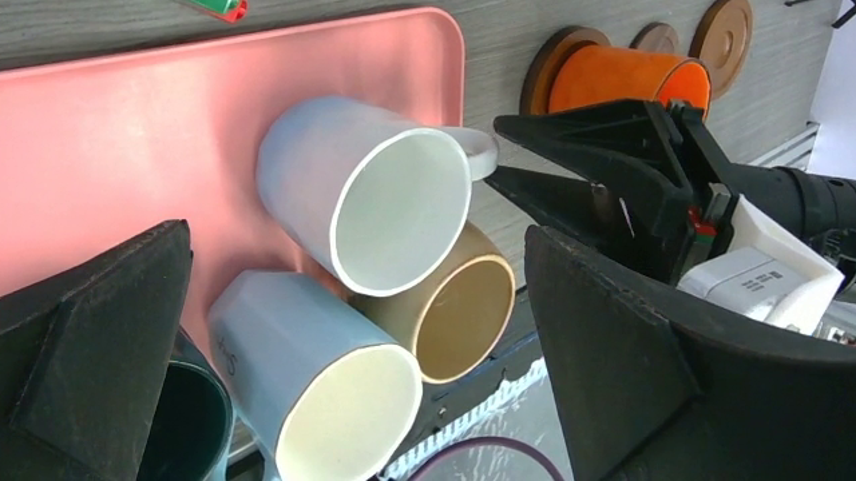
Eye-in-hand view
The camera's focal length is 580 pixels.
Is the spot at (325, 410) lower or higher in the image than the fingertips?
Lower.

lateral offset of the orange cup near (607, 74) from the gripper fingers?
Right by 17.7 centimetres.

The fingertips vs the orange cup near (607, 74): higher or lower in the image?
Lower.

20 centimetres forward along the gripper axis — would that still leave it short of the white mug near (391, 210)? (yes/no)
No.

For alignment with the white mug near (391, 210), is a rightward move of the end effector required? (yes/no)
Yes.

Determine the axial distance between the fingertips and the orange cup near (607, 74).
23.2 centimetres.

